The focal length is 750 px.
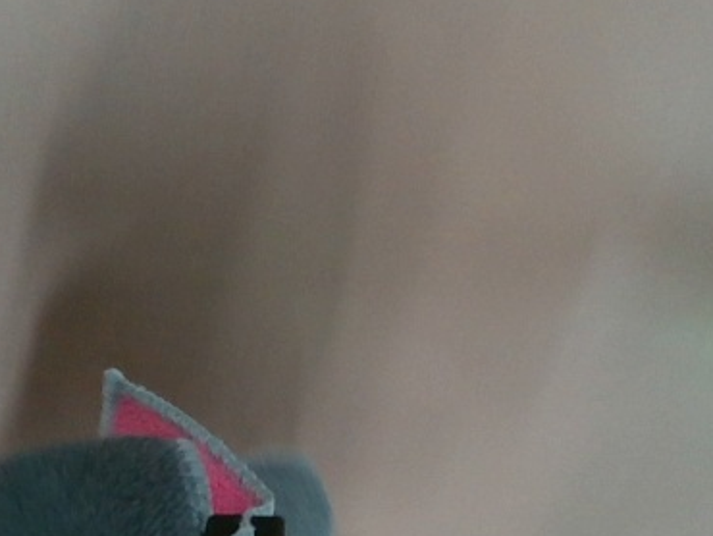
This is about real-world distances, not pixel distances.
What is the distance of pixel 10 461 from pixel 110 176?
0.540ft

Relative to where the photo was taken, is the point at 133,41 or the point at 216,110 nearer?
the point at 133,41

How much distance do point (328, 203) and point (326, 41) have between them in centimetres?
7.6

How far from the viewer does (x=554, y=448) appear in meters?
0.487

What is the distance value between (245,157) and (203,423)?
134 mm

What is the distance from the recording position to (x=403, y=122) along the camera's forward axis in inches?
14.77

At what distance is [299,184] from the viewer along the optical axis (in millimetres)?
358

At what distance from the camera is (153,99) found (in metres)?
0.317

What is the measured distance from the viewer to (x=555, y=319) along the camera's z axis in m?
0.457

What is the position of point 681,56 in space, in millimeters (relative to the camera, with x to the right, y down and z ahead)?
(185, -121, 445)

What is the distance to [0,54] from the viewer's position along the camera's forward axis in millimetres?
285

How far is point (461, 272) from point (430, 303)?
0.079 ft

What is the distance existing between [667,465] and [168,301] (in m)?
0.387

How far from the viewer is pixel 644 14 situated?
1.393 ft

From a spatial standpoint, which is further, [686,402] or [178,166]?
[686,402]

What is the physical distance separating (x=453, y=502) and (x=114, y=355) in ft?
0.767

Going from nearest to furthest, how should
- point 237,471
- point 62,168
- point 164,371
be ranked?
1. point 237,471
2. point 62,168
3. point 164,371

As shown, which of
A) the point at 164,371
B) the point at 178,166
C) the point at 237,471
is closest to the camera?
the point at 237,471

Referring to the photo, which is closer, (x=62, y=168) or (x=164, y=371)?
(x=62, y=168)

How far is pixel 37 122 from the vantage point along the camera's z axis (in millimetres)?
298

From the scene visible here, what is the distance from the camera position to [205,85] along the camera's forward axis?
325 mm

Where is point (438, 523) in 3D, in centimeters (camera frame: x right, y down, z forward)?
(4.9, 15.6, 46.0)

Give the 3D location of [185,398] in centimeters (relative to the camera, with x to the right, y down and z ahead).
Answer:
(-8.4, 6.4, 36.2)
